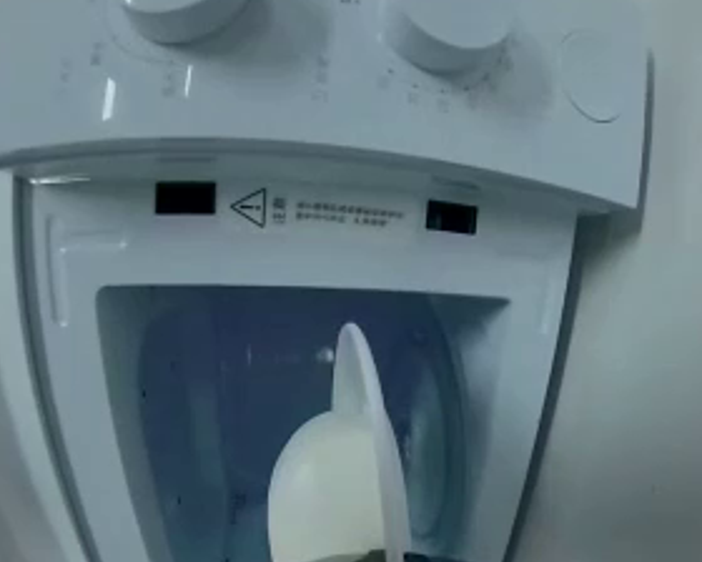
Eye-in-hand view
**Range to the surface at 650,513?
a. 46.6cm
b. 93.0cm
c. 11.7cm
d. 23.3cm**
c. 11.7cm

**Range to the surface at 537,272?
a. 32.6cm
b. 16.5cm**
b. 16.5cm

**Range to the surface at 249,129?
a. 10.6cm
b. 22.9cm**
a. 10.6cm

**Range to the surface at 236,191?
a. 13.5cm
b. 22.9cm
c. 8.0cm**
a. 13.5cm

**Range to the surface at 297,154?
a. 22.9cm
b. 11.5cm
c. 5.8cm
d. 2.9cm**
b. 11.5cm

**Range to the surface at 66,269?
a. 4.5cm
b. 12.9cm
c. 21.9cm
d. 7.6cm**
b. 12.9cm

